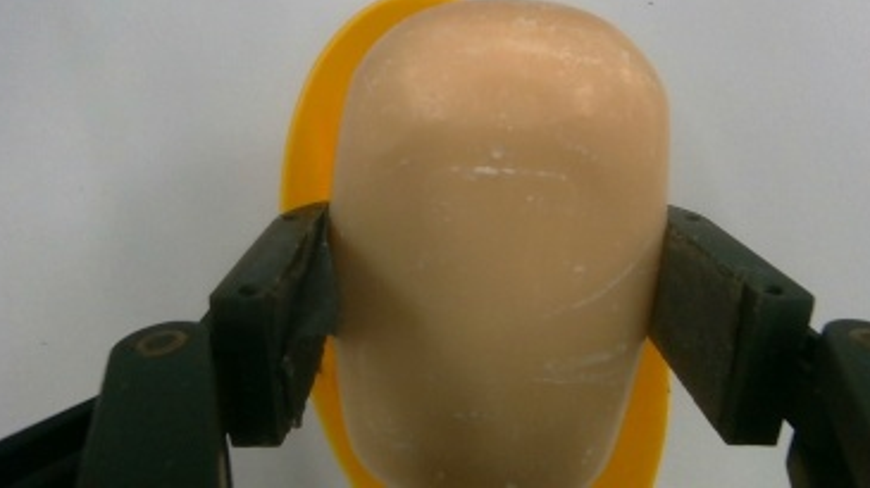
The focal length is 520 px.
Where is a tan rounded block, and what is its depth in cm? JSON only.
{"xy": [499, 198], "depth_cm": 7.9}
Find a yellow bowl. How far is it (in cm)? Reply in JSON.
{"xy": [306, 172], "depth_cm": 16.4}
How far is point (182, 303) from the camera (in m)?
0.163
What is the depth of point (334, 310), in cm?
9.0
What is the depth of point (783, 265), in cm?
17.0
